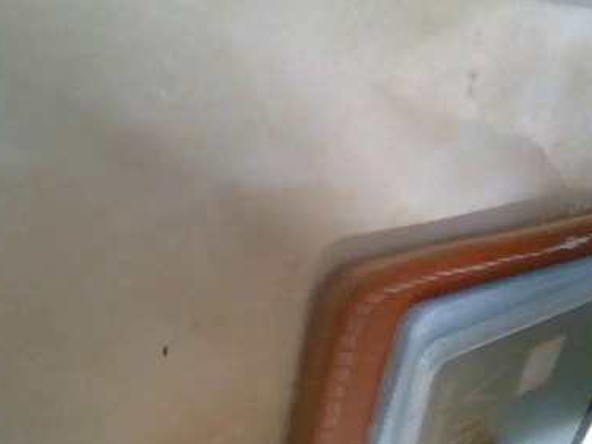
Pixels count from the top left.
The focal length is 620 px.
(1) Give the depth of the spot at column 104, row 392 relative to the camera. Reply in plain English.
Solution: The estimated depth of the spot at column 104, row 392 from the camera is 2.6 inches.
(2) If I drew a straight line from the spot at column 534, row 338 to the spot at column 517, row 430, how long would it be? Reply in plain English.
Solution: Measured in 3D, the distance from the spot at column 534, row 338 to the spot at column 517, row 430 is 1.0 inches.
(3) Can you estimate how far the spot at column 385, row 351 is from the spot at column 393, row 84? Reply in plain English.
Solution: The real-world distance between the spot at column 393, row 84 and the spot at column 385, row 351 is approximately 1.3 inches.
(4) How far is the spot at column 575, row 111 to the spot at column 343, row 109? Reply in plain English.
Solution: The spot at column 343, row 109 lies at a distance from the spot at column 575, row 111 of about 1.7 inches.
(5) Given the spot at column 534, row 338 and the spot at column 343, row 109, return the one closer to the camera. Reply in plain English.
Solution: Of the spot at column 534, row 338 and the spot at column 343, row 109, nearest the camera position is the spot at column 343, row 109.
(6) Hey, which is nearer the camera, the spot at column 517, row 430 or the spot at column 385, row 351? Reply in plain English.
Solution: Of the spot at column 517, row 430 and the spot at column 385, row 351, the lower depth value goes to the spot at column 385, row 351.
